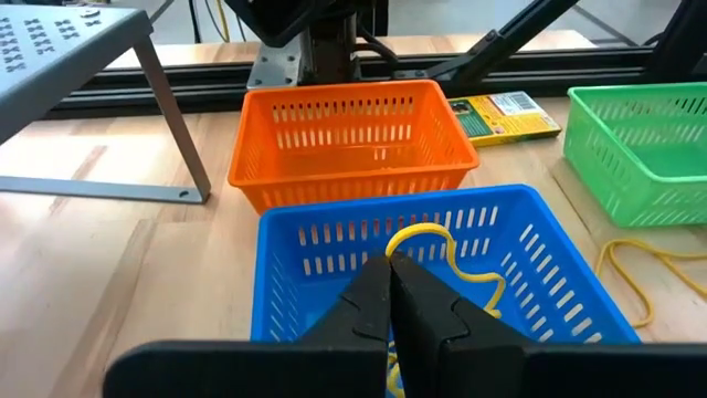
What distance is there between pixel <223, 79> and pixel <494, 189>? Measure in centimeters. Digits only.
32.3
What distance is there between pixel <489, 157> and pixel <128, 199>? Measure in centimeters. Digits only.
29.9
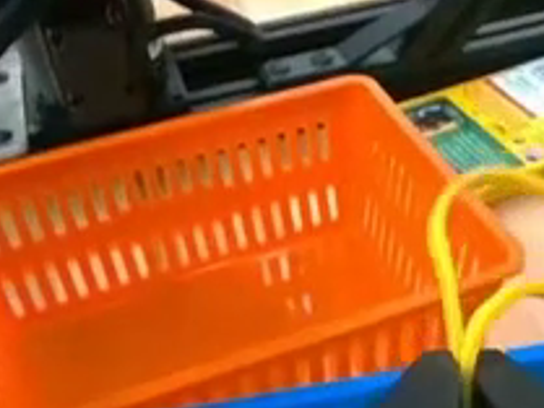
What distance is there between pixel <84, 287> and pixel <532, 349>? Measure in centimeters. Digits only.
16.3
What distance is there between pixel <524, 333> and pixel <425, 92>? Measure in centimeters. Digits only.
15.0
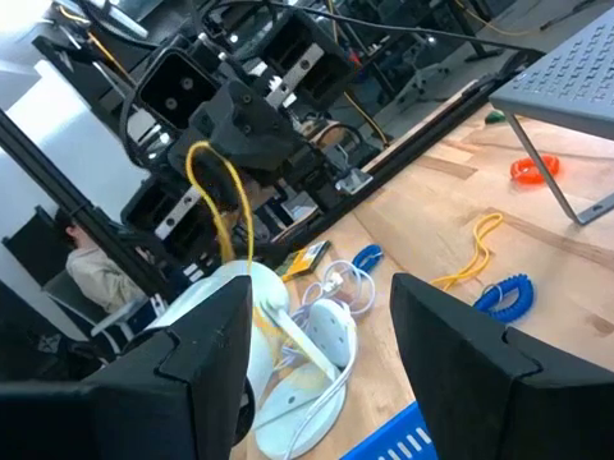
What distance is there between pixel <76, 188> and pixel <209, 373>? Measure in centimeters. Digits only.
77.1
What distance is there between pixel <420, 64> and pixel <299, 429>? Measure in centimeters. Digits only.
409.1
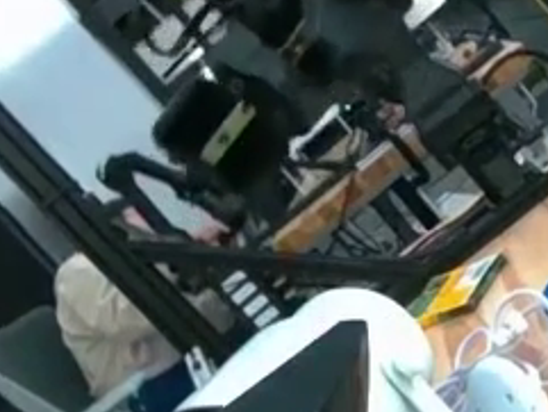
What distance is there between pixel <3, 196> and pixel <439, 356>? Measure in centimeters. Digits only.
367.5
What distance is there between pixel <30, 46> and pixel <53, 187>? Measure in centimeters. Digits only.
314.8
